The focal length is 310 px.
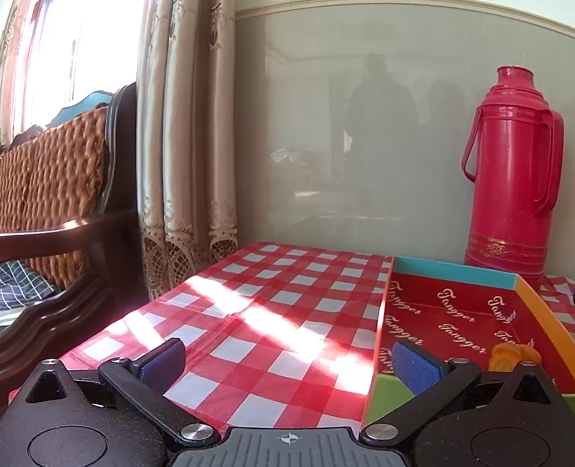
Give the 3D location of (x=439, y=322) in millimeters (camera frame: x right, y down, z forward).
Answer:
(171, 96, 313)

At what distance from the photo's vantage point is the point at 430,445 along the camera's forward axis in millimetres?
48

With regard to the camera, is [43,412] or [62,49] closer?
[43,412]

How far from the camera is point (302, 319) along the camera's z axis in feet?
1.08

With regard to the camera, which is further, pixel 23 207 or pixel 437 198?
pixel 23 207

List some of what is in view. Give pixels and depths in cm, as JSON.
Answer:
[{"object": "checked tablecloth", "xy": [273, 311], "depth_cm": 34.5}]

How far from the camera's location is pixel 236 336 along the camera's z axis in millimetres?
289

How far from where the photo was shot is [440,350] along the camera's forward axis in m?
0.26

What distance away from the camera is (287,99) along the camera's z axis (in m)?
0.62

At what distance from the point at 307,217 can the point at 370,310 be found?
0.34 metres

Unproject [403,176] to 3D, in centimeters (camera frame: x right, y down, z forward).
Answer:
(22.3, -11.2, 57.2)

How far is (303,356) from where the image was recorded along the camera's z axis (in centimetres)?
26.1

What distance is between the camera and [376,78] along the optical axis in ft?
1.82

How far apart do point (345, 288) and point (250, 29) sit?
0.62 m

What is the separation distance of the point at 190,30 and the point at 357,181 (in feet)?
1.52

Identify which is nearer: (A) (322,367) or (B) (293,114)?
(A) (322,367)

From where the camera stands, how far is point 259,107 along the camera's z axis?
2.133ft

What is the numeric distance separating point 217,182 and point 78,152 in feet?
1.37
